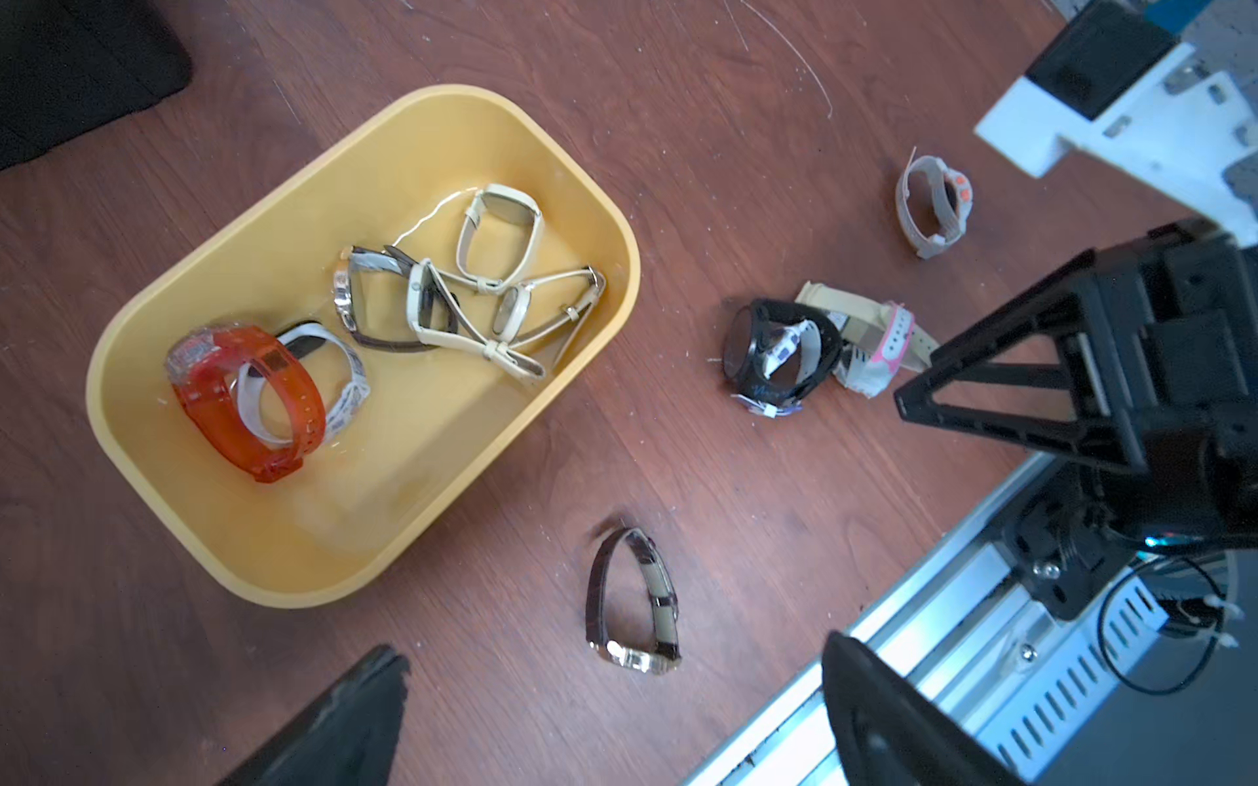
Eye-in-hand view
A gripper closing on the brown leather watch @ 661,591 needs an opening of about 5 centimeters.
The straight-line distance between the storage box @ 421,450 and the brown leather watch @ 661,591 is 16 centimeters.
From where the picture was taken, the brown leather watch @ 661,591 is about 25 centimeters away.
